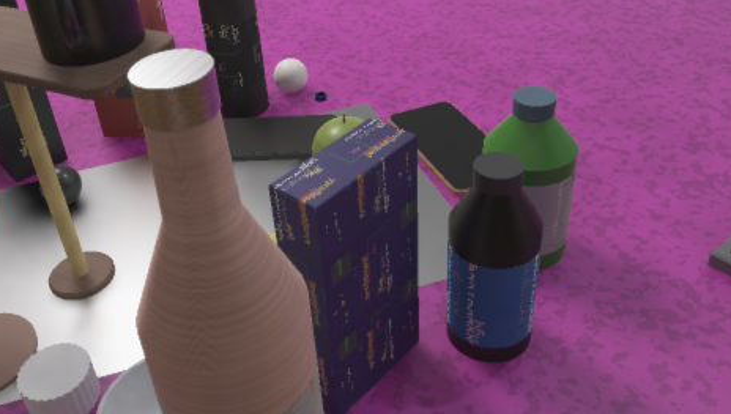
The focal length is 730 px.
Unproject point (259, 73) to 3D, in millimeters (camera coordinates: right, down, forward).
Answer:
(-116, -147, 789)

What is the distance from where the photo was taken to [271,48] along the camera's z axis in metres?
0.955

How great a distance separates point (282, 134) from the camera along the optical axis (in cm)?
76.3

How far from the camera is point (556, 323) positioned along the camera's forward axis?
1.820 feet

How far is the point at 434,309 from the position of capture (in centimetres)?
56.9

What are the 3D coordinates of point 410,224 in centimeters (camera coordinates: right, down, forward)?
(2.8, 1.1, 46.9)

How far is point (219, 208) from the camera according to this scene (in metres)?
0.270

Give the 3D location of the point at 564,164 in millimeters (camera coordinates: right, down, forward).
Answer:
(141, -31, 544)

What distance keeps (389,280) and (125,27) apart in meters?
0.229

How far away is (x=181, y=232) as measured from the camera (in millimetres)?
273

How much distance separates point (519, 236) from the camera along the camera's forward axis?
1.528ft

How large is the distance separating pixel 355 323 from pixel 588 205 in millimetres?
292

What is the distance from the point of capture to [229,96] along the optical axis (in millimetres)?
791

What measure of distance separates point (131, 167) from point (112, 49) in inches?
13.21

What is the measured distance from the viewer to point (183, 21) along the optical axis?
41.22 inches
